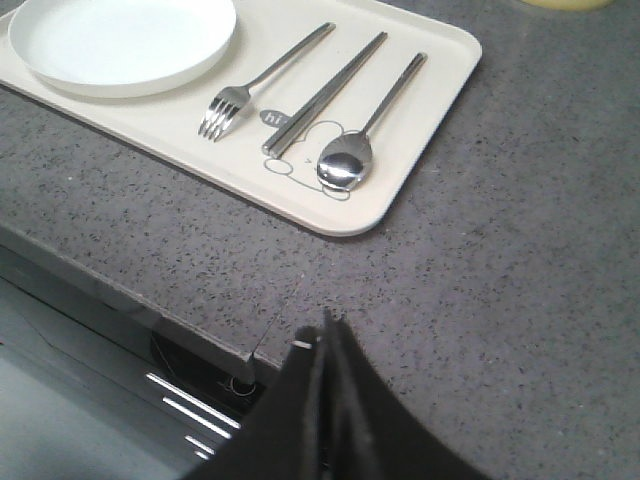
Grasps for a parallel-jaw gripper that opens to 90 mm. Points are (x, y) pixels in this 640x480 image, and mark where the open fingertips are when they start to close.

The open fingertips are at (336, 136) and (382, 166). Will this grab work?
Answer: Yes

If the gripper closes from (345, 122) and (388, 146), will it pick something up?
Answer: Yes

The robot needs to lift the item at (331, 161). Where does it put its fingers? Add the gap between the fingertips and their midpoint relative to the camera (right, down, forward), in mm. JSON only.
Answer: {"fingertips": [[307, 152], [381, 181]], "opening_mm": 58, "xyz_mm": [19, -44, 352]}

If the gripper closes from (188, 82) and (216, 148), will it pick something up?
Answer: No

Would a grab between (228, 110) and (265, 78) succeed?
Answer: No

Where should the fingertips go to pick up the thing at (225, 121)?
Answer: [[254, 71], [282, 84]]

